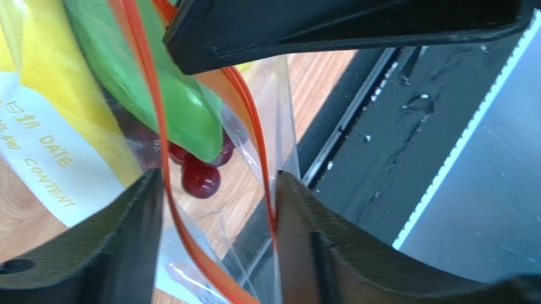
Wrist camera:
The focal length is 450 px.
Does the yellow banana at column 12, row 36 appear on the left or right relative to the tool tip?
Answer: left
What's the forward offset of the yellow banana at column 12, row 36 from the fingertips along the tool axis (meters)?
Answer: 0.027
